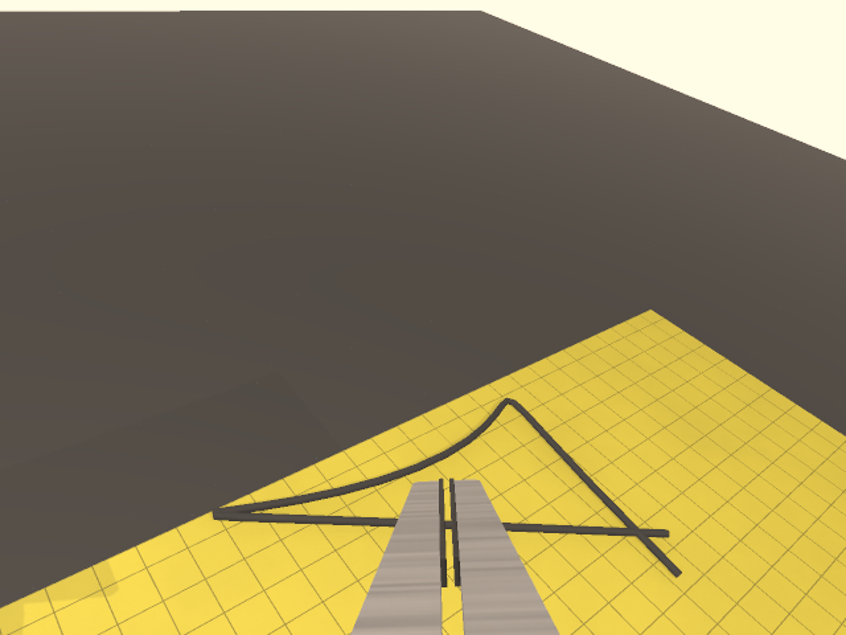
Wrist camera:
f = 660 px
Before grasping the spot at (826, 614), what lateral and vertical alignment move is needed?
A. 20.2 cm left, then 16.1 cm up
B. 20.2 cm left, then 16.1 cm down
C. 20.2 cm right, then 16.1 cm up
D. 20.2 cm right, then 16.1 cm down
D

How much lateral travel brings the tool tip in line with the spot at (222, 524)?
A. 10.7 cm left
B. 10.7 cm right
A

Where does the spot at (726, 565) sit laterally compared with the fingertips?
A. 15.7 cm right
B. 15.7 cm left
A

What's the along-axis gap between the gripper tips and the spot at (826, 614)?
A. 33.8 cm
B. 19.3 cm
B

How far does the TCP still need to travel forward to reach the level of the spot at (222, 524)?
A. 44.0 cm
B. 28.5 cm
C. 12.0 cm
D. 18.5 cm
D

